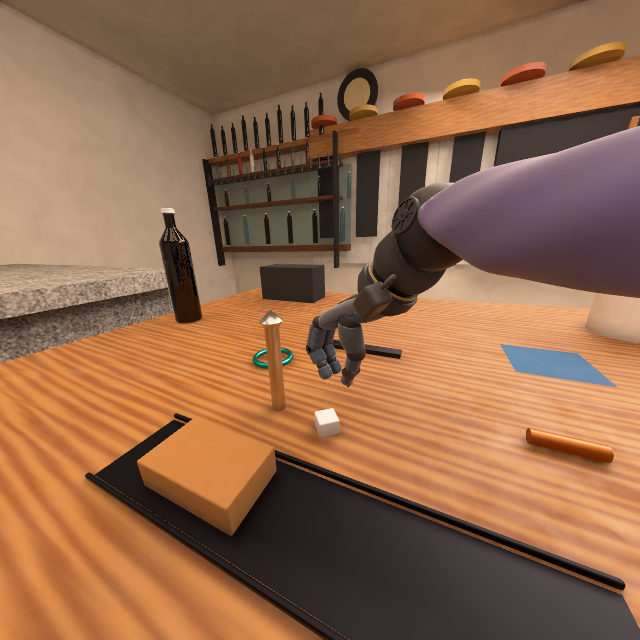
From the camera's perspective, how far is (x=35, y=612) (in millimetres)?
173

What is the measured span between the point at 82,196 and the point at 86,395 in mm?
3760

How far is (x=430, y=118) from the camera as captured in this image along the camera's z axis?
2.897 meters

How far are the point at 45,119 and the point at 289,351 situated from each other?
4047mm

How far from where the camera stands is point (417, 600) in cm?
17.3

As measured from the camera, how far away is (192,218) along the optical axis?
419.1 centimetres

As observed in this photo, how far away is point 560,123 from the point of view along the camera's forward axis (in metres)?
2.523

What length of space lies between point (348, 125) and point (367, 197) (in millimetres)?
915

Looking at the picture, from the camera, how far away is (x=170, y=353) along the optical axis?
1.885ft

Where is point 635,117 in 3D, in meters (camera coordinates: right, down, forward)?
(2.945, -1.890, 2.300)

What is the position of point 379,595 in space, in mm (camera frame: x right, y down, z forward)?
(42, 197, 176)

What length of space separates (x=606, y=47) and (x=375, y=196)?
225.5 centimetres

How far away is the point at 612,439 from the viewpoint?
0.302 m

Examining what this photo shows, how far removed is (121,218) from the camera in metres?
3.254

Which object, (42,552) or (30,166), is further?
(30,166)

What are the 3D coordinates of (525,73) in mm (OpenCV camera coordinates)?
(2013, -2415, 2414)

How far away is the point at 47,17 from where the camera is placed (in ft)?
7.867

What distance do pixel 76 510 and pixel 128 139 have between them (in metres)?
4.548

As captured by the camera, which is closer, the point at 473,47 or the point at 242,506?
the point at 242,506

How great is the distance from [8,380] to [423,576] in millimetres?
746

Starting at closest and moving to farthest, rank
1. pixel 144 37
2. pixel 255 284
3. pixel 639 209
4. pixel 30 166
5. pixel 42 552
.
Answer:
pixel 639 209 → pixel 42 552 → pixel 30 166 → pixel 144 37 → pixel 255 284

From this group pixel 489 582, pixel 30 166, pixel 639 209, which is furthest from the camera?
pixel 30 166

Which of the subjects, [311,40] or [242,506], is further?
[311,40]
